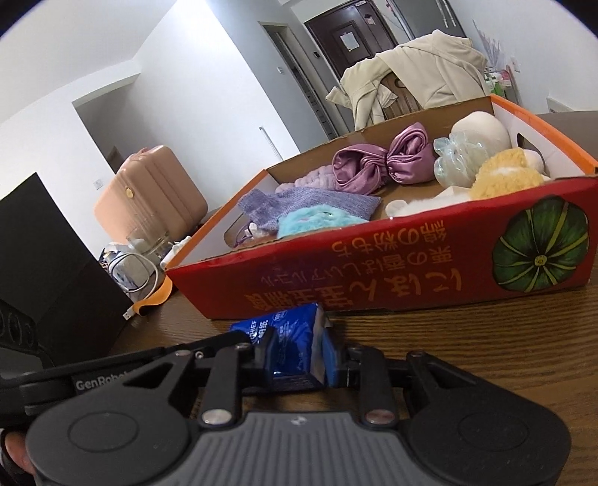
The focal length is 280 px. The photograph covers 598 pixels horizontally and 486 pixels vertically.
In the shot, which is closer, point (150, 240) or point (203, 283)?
point (203, 283)

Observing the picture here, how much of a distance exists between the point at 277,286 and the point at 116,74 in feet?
12.026

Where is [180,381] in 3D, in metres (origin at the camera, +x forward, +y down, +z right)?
(0.072, 0.033, -0.036)

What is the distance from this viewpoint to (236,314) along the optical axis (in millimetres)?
236

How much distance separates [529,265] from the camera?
99 mm

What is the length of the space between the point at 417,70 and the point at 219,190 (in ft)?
9.778

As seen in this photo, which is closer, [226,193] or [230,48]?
[230,48]

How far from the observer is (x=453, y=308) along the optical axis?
0.140m

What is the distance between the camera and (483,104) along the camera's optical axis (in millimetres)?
207

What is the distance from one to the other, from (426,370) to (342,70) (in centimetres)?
464.7

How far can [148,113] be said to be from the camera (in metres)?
2.727

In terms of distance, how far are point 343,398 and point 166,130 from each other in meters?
3.666

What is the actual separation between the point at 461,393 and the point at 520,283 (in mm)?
90

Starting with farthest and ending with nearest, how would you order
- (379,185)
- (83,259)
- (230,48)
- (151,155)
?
(230,48) > (151,155) > (83,259) > (379,185)

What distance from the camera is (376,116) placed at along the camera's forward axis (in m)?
0.783

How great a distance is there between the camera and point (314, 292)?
172 millimetres

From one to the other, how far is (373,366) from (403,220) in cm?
6.4

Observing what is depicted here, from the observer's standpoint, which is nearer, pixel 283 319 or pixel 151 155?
pixel 283 319

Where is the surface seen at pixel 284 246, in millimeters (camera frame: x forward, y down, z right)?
(154, -13, -9)

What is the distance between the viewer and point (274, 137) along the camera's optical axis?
2514 mm

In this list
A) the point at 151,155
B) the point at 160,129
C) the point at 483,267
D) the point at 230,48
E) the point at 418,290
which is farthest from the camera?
the point at 160,129

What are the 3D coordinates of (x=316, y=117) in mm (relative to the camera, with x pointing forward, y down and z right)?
(2945, -1804, 185)

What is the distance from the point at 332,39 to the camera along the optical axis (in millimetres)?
3119
